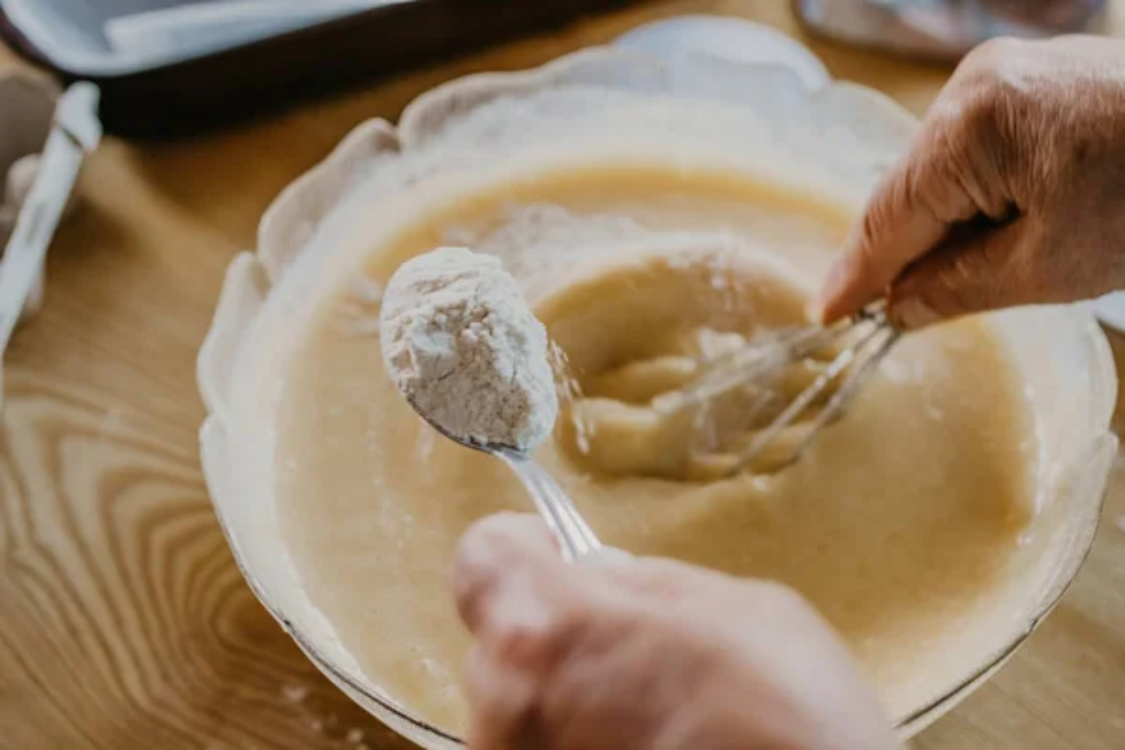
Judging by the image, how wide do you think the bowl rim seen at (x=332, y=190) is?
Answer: 284 millimetres.
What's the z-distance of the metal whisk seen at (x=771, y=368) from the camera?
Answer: 465 millimetres.
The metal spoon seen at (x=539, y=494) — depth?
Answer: 357 millimetres.
